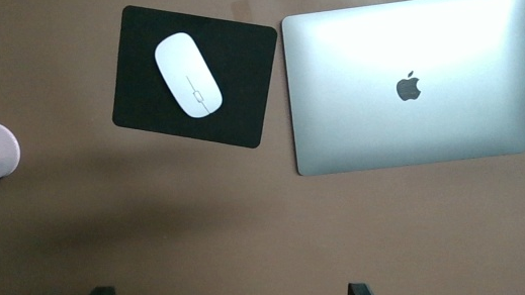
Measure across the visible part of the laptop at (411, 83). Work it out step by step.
True size: about 21.1 cm
Edges: (402, 1), (421, 163)
Apparent size = sqrt((421 - 402)^2 + (163 - 1)^2) = 163 px
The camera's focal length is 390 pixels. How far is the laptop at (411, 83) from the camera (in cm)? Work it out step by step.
Distance from the camera = focal length * true size / apparent size = 390 * 21.1 / 163 = 50.5 cm
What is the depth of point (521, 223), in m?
0.54
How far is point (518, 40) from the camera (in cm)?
48.9
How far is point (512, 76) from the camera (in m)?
0.50
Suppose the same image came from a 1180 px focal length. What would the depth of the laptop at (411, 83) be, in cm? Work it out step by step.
Distance from the camera = focal length * true size / apparent size = 1180 * 21.1 / 163 = 152.7 cm
